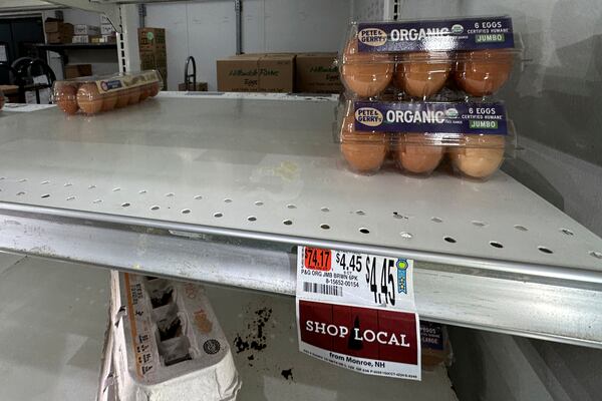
Check whether the distance from the camera to point 584,119 exceeds 17 centimetres.
a) No b) Yes

b) Yes

does the egg carton with brown eggs at 428,57 exceed 66 centimetres in distance from the camera
a) No b) Yes

a) No

what depth is the stacked egg carton at 427,95 at
a) 78.7 centimetres b) 27.4 centimetres c) 46.4 centimetres

c) 46.4 centimetres

Using depth, how far is point 598,103 from the egg carton with brown eggs at 428,57?
a) 13.9 centimetres b) 7.6 centimetres

a) 13.9 centimetres

Of the jumbo brown egg at 365,71 and the shelf price tag holder, which lies nearer to the camera?
a) the shelf price tag holder b) the jumbo brown egg

a) the shelf price tag holder

Which sits closer to the camera, point 402,315 or point 598,103, in this frame?
a) point 402,315 b) point 598,103

a) point 402,315

